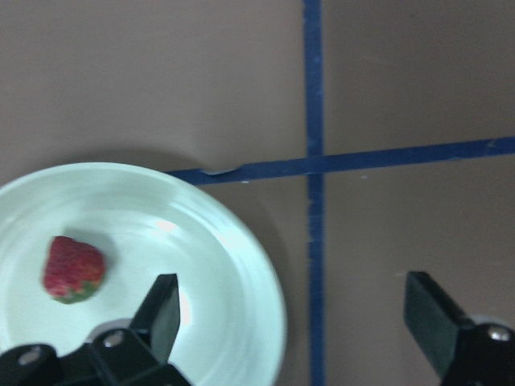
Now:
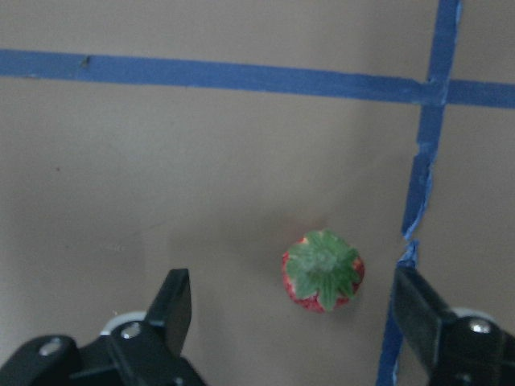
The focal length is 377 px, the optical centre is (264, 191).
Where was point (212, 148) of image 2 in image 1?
out of view
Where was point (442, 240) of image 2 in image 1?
out of view
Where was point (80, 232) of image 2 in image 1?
out of view
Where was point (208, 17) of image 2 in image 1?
out of view
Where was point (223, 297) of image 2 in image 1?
out of view
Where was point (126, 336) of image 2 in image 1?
on the gripper
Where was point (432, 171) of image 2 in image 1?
out of view
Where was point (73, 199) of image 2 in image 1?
out of view
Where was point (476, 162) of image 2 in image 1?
out of view
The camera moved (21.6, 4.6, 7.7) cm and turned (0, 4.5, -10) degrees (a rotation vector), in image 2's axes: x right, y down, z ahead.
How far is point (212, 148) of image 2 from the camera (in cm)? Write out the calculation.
Same point in image 1: out of view, so can't triangulate
Estimated depth ≈ 15.3 cm
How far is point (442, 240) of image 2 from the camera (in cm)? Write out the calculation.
Same point in image 1: out of view, so can't triangulate
Estimated depth ≈ 16.8 cm
